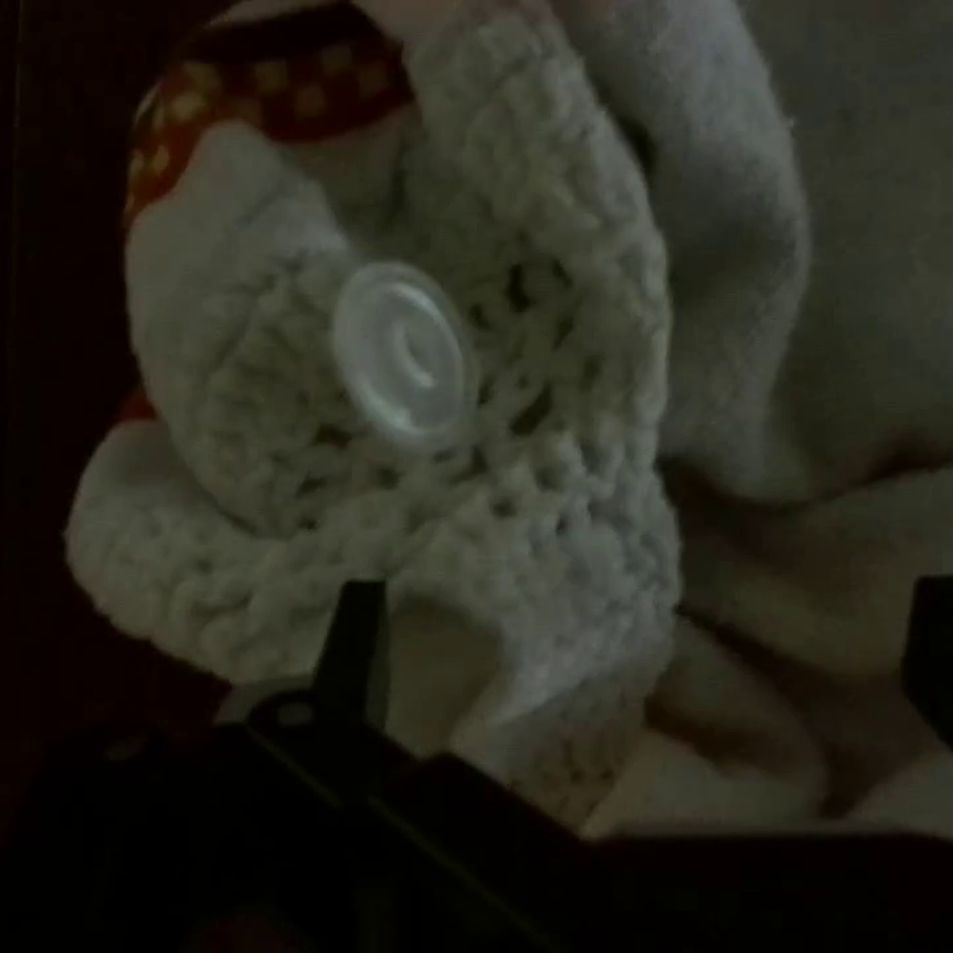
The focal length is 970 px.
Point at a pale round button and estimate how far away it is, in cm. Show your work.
Position in the image: (404, 355)
Edges: (376, 262), (431, 453)
Apparent size = √((431 - 376)² + (453 - 262)²) = 199 px
Real size ≈ 3.3 cm
Depth = focal length × real size / apparent size = 970 × 3.3 / 199 = 16.1 cm
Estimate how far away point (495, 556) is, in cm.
15.9
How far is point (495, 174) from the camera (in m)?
0.156
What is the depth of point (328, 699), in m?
0.120
